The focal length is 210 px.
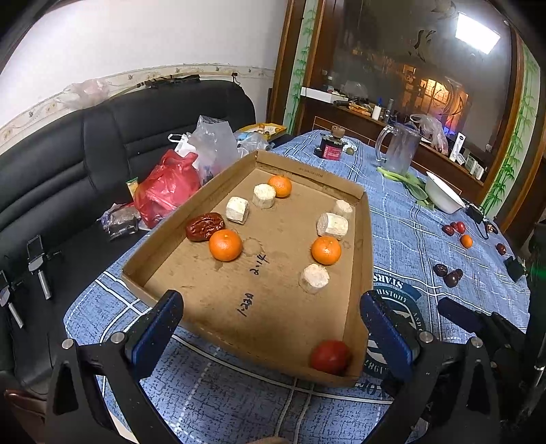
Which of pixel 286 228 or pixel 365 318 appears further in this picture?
pixel 286 228

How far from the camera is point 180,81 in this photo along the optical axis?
2.857 feet

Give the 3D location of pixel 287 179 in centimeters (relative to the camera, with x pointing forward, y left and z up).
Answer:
(30.3, -2.2, 7.4)

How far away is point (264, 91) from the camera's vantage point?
57.36 inches

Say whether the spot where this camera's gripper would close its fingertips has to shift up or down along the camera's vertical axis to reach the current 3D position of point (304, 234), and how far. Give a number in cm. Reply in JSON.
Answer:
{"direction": "up", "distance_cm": 3.0}

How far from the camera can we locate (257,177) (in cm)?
35.1

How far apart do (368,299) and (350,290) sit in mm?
125

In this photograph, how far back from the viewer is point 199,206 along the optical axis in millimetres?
239

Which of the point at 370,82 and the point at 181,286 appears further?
the point at 370,82

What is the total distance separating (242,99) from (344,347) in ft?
4.478

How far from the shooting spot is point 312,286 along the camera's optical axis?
19.3 cm

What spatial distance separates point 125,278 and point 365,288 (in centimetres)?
21.8

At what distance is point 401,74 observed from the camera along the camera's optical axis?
2.616ft

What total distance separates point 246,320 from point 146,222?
60.6cm

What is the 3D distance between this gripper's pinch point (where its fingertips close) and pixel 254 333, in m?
0.064

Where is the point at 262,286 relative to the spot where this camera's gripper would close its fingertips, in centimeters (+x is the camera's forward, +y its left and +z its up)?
(7.0, 0.9, -2.0)

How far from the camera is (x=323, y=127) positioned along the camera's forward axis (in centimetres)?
116.3

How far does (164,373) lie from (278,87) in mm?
1608

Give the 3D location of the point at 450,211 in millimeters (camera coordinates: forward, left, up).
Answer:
(407, -473, 49)

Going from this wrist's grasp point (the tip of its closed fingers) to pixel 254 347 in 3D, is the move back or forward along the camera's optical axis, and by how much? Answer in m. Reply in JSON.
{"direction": "forward", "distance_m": 0.024}

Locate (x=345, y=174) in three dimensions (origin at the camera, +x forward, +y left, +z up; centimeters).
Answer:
(43.2, -16.3, 12.3)

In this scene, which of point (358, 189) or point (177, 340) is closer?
point (177, 340)

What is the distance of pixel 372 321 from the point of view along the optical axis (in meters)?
0.090

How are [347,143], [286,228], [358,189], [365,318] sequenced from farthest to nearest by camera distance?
[347,143] → [358,189] → [286,228] → [365,318]

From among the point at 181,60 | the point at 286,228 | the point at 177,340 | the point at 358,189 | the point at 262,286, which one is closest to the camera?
the point at 177,340

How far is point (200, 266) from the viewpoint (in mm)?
201

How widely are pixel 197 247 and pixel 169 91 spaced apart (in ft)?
3.378
